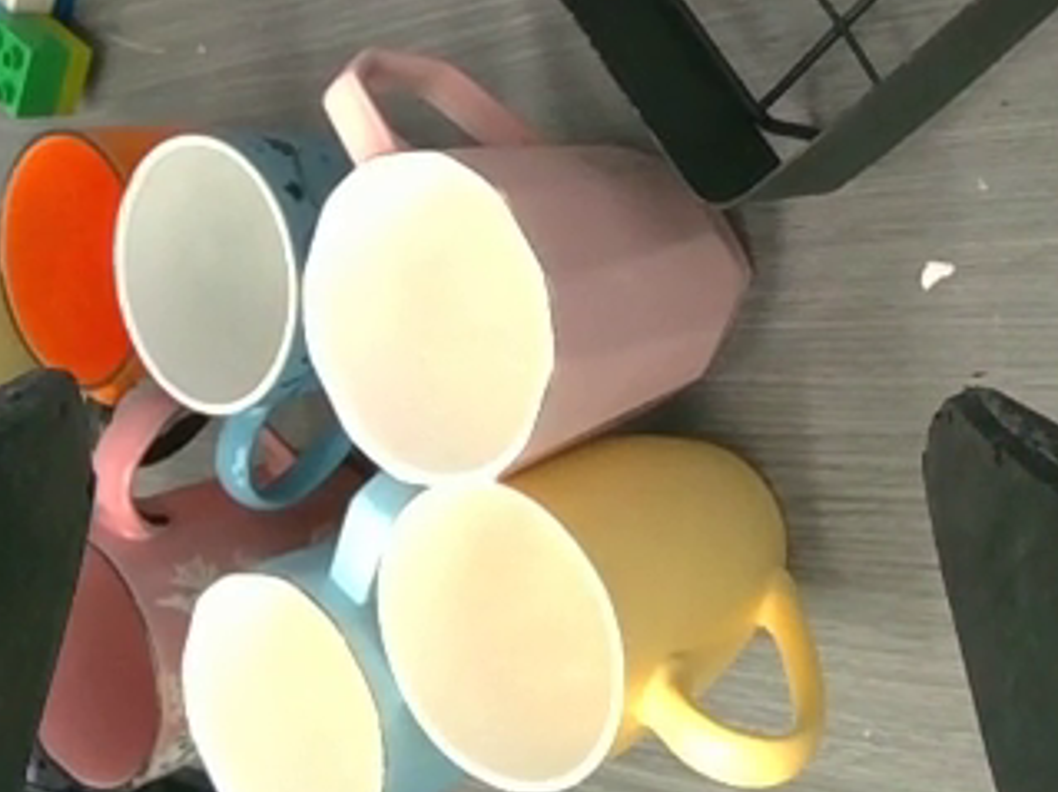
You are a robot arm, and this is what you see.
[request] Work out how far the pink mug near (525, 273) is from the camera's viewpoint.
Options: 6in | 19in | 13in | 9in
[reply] 13in
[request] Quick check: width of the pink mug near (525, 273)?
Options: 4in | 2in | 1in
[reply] 4in
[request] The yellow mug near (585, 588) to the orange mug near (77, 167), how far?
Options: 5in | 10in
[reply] 10in
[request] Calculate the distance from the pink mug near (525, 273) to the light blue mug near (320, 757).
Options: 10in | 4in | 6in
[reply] 6in
